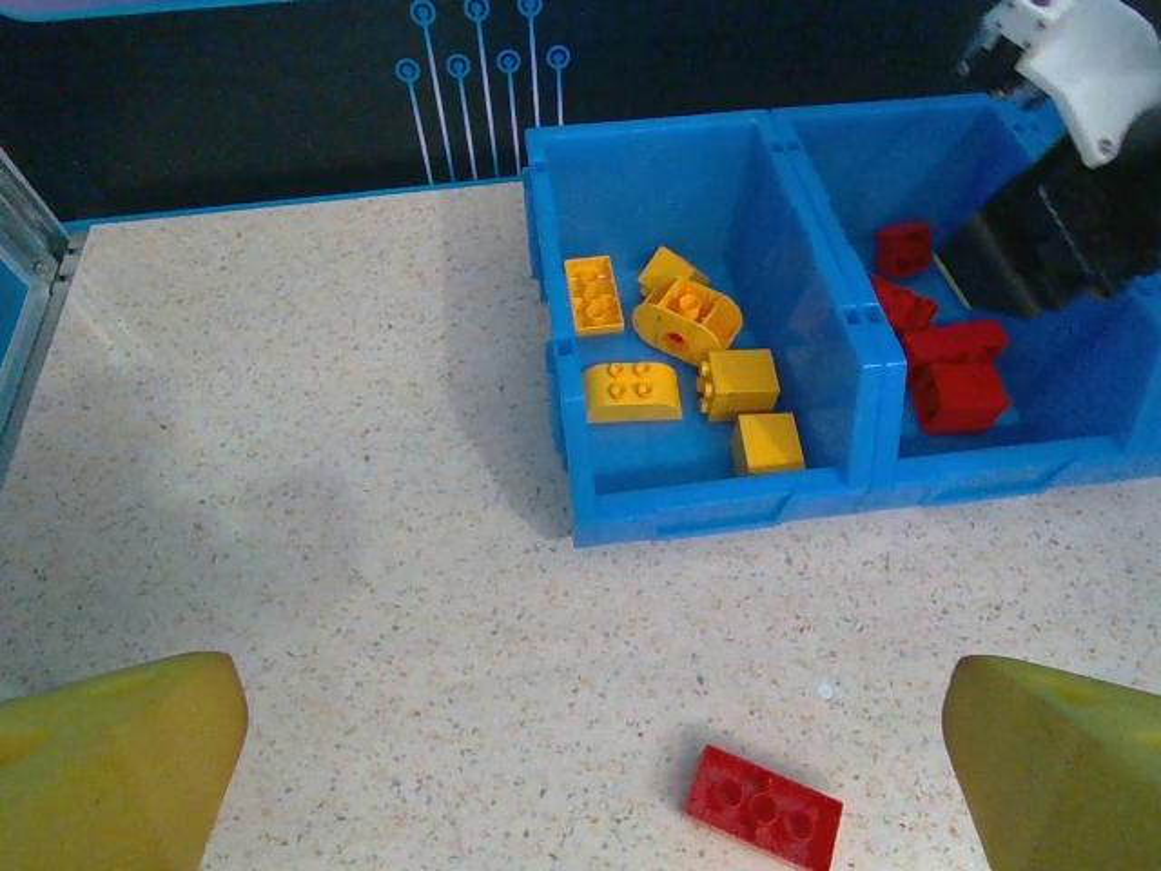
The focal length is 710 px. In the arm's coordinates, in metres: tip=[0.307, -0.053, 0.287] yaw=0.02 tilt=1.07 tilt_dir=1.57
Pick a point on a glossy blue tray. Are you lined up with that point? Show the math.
Glossy blue tray: at (706, 514)
Going straight down, the gripper lands at: (577, 847)
Error right in the picture ~ 0.064 m
Error up in the picture ~ 0.146 m
Picture right, in the arm's axes = (cos(yaw), sin(yaw)) = (cos(0.02), sin(0.02)) = (1.000, 0.020)
Picture up, in the arm's axes = (-sin(yaw), cos(yaw)) = (-0.020, 1.000)
Move = error right * picture right + error up * picture up = 0.064 * (1.000, 0.020) + 0.146 * (-0.020, 1.000) = (0.061, 0.147) m
New position = tip + move = (0.307, -0.053) + (0.061, 0.147) = (0.368, 0.094) m
Distance to move = sqrt(0.061**2 + 0.147**2) = 0.159 m
Lined up (within 0.02 m)? 0.159 >= 0.02, so no
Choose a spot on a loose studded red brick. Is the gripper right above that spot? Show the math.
Loose studded red brick: at (762, 810)
Going straight down, the gripper lands at: (577, 847)
Error right in the picture ~ 0.082 m
Error up in the picture ~ 0.013 m
Picture right, in the arm's axes = (cos(yaw), sin(yaw)) = (cos(0.02), sin(0.02)) = (1.000, 0.020)
Picture up, in the arm's axes = (-sin(yaw), cos(yaw)) = (-0.020, 1.000)
Move = error right * picture right + error up * picture up = 0.082 * (1.000, 0.020) + 0.013 * (-0.020, 1.000) = (0.082, 0.015) m
New position = tip + move = (0.307, -0.053) + (0.082, 0.015) = (0.389, -0.038) m
Distance to move = sqrt(0.082**2 + 0.015**2) = 0.083 m
Lined up (within 0.02 m)? 0.083 >= 0.02, so no
